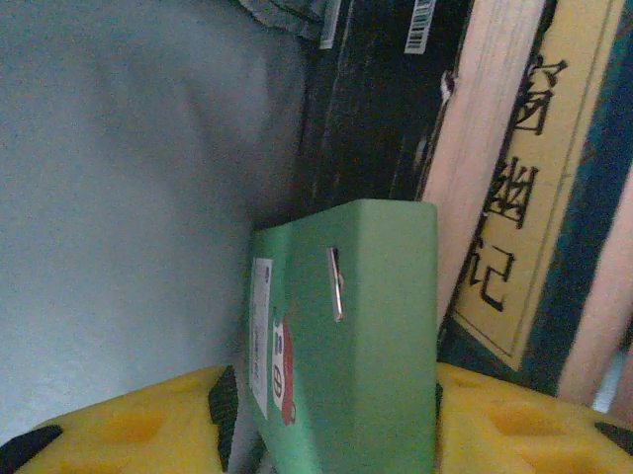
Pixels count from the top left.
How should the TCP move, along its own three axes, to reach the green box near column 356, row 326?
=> Right: 0.5 centimetres, then up: 2.6 centimetres, then back: 1.1 centimetres.
